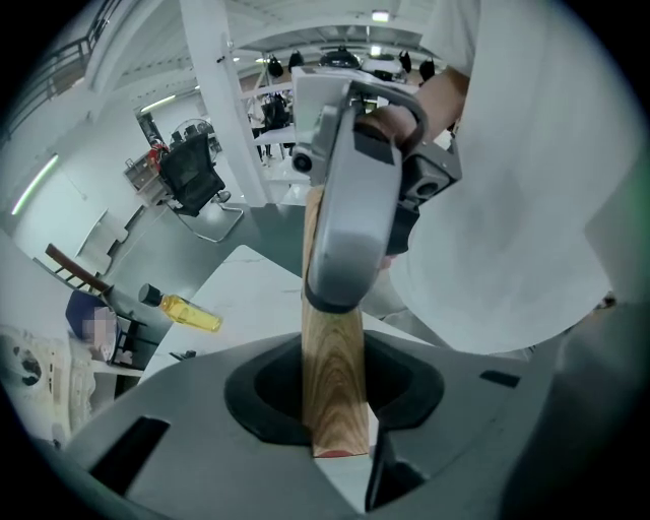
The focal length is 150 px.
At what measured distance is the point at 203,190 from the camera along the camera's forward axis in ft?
3.72

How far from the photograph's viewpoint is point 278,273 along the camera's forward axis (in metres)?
0.40

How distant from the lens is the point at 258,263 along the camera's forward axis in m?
0.42

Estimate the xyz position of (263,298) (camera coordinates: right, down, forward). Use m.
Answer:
(-0.162, 0.099, 0.364)

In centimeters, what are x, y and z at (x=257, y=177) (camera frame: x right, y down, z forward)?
(-73.6, -85.4, 141.0)

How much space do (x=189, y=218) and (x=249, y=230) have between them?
4.063ft

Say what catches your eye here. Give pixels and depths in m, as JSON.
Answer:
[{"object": "wooden handle", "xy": [332, 356], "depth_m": 0.072}]

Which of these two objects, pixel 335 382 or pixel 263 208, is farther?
pixel 263 208

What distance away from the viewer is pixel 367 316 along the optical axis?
330mm

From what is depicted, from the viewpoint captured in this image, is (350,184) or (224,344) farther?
(224,344)

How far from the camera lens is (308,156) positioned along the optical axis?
0.11 meters

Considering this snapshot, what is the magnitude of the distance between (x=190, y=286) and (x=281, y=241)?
1055 millimetres

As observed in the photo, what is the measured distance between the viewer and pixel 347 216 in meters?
0.05

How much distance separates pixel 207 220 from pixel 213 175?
2.445ft

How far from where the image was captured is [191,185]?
1006mm

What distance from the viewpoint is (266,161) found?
2829mm

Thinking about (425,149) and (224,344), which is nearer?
(425,149)

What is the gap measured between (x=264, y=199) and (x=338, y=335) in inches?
74.74
